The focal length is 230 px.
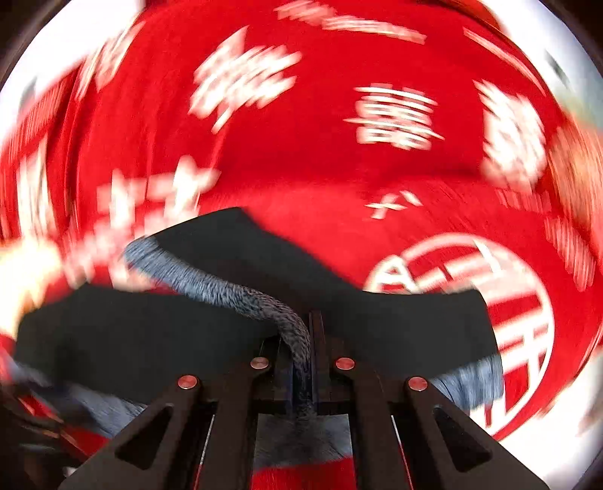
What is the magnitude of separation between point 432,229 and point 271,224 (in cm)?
27.9

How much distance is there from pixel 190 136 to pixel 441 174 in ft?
1.897

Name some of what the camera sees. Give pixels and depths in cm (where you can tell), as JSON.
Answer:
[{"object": "cloth", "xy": [320, 170], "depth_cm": 46.1}, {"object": "pants", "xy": [241, 298]}]

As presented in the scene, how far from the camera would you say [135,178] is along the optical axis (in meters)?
0.403

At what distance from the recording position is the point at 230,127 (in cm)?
38.5

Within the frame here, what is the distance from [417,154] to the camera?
0.450 meters

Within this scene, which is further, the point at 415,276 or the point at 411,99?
the point at 411,99

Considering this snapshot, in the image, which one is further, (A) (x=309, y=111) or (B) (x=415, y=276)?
(A) (x=309, y=111)

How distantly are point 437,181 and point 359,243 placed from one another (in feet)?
1.058

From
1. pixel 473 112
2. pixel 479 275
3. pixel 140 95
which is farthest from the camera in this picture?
pixel 473 112

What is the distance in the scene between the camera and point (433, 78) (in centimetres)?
34.2

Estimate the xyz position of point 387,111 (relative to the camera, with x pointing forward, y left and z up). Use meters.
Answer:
(0.408, -0.182, 0.317)

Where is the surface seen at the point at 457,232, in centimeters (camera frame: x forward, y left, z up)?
(34.7, -27.3, 4.5)

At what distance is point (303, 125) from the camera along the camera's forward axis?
16.16 inches

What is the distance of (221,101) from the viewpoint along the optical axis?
362 mm

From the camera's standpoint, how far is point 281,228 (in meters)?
0.369

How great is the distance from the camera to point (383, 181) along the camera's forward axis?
1.590ft

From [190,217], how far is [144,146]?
20.8 centimetres
